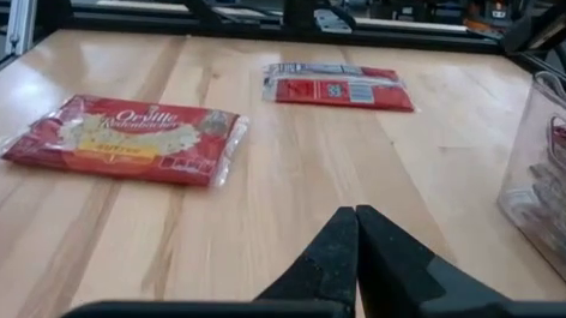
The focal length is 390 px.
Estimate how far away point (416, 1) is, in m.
2.752
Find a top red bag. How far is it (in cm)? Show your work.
Location: (119, 138)
Edges: (30, 127), (231, 150)
Size in pixels = √((231 - 30)² + (150 - 127)²) = 202 px
True size ≈ 16.6 cm
Distance from the camera = focal length × true size / size in pixels = 390 × 16.6 / 202 = 32.0 cm
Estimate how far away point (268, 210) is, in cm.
28.2
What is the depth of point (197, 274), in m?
0.229
